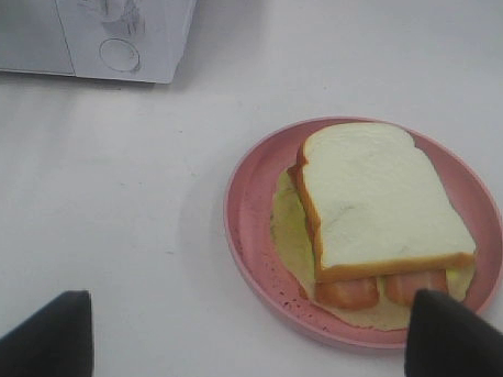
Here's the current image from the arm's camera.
| L/R of the sandwich w.r.t. gripper | Right. |
| jaw tip to the plate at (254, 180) distance | 331 millimetres. |
| axial distance tip to the sandwich | 253 millimetres. |
